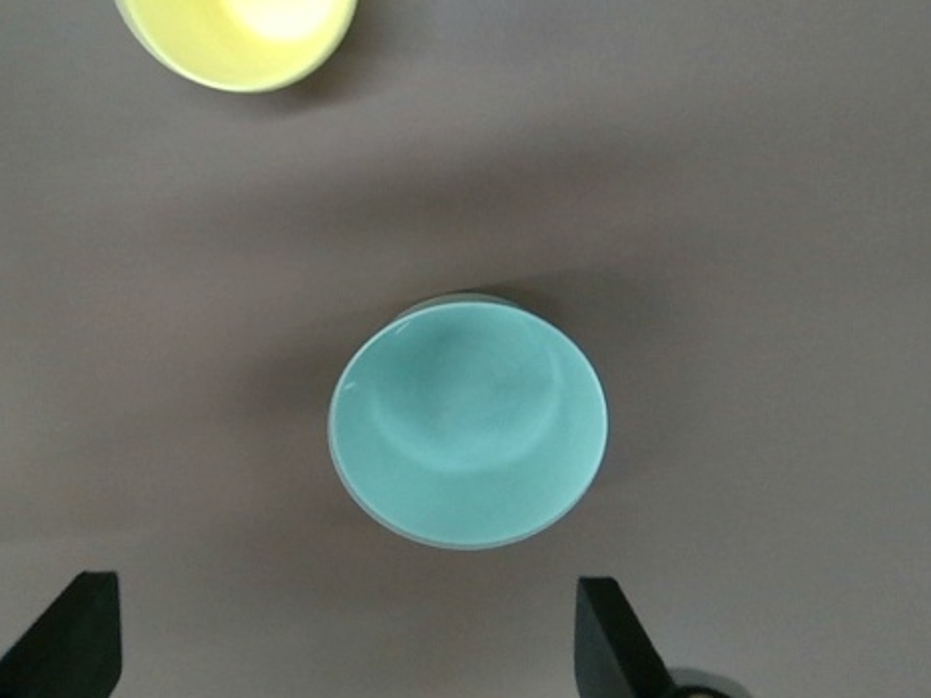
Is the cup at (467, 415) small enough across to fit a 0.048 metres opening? No.
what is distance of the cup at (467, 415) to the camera 0.384 metres.
